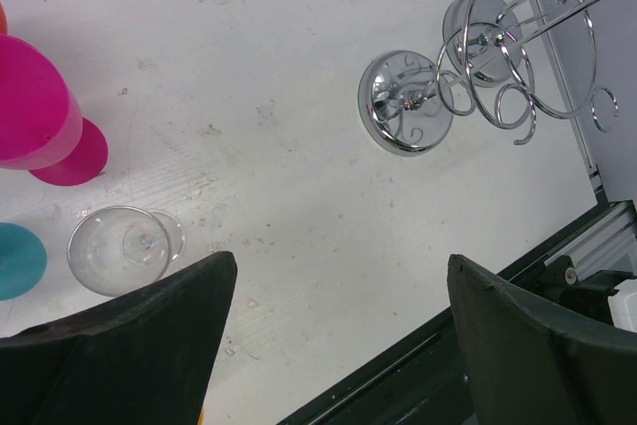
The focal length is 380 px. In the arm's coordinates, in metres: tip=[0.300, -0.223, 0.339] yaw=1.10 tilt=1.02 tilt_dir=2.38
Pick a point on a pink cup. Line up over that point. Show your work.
Pink cup: at (39, 139)
Spot straight below the gripper: (233, 249)
Offset right in the image ~ -0.143 m
Offset up in the image ~ 0.072 m
Image right, in the arm's axes = (cos(yaw), sin(yaw)) = (cos(1.10), sin(1.10)) = (0.454, 0.891)
Image up, in the arm's axes = (-sin(yaw), cos(yaw)) = (-0.891, 0.454)
Move = offset right * image right + offset up * image up = -0.143 * (0.454, 0.891) + 0.072 * (-0.891, 0.454) = (-0.129, -0.095) m
Target = tip + move = (0.300, -0.223) + (-0.129, -0.095) = (0.171, -0.318) m
Length of the move = sqrt((-0.129)**2 + (-0.095)**2) = 0.160 m
Lined up before the move (within 0.02 m)? 0.160 >= 0.02, so no
